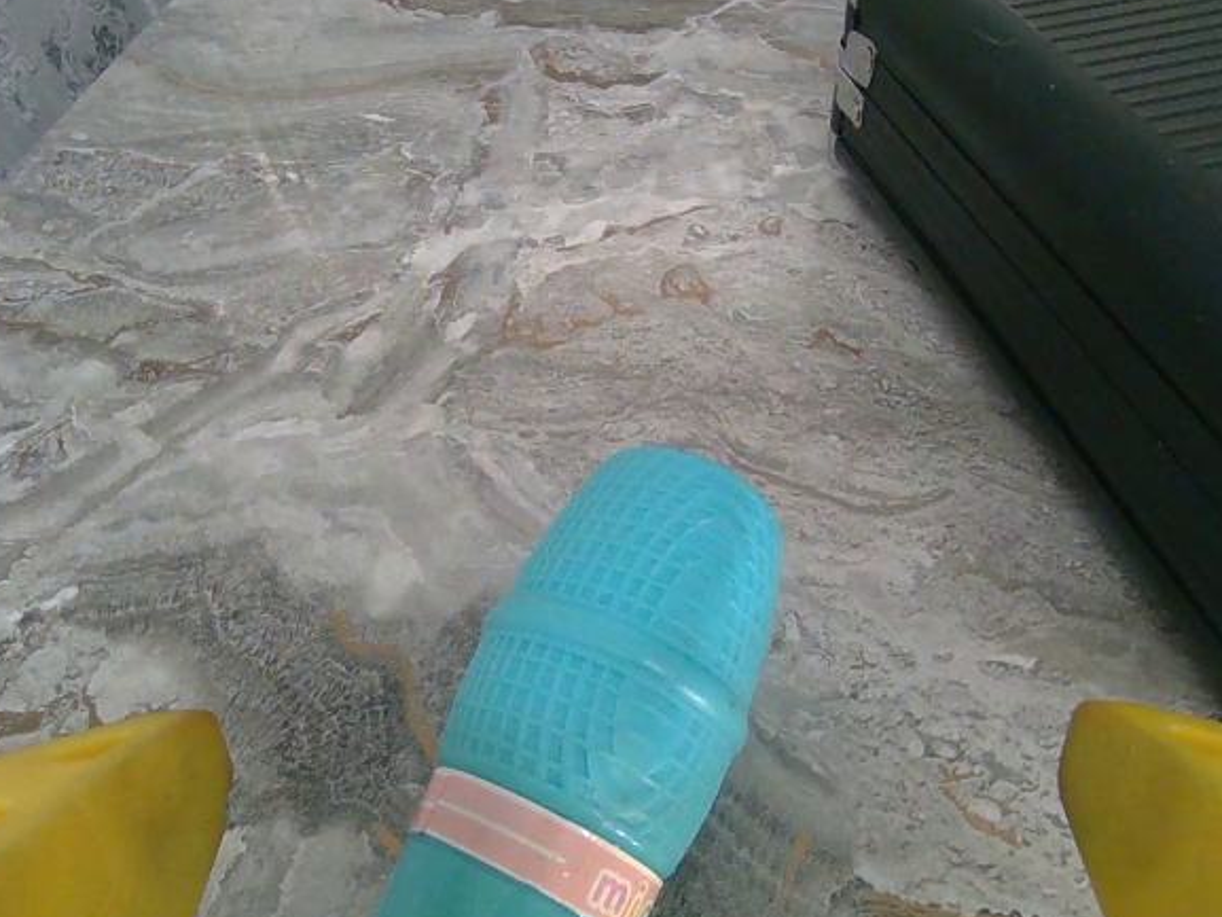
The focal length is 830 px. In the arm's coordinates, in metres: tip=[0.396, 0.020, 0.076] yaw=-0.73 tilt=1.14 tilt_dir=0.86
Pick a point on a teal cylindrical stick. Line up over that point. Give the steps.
Teal cylindrical stick: pixel (617, 716)
Spot straight below the gripper: (645, 813)
Gap right in the image ≈ -0.004 m
Gap up in the image ≈ 0.011 m
Image right, in the arm's axes = (cos(yaw), sin(yaw)) = (cos(-0.73), sin(-0.73)) = (0.745, -0.667)
Image up, in the arm's axes = (-sin(yaw), cos(yaw)) = (0.667, 0.745)
Move = gap right × image right + gap up × image up = -0.004 × (0.745, -0.667) + 0.011 × (0.667, 0.745) = (0.004, 0.011) m
New position = tip + move = (0.396, 0.020) + (0.004, 0.011) = (0.400, 0.031) m
Distance to move = √(0.004² + 0.011²) = 0.012 m
Lined up before the move (within 0.02 m)? 0.012 < 0.02, so yes
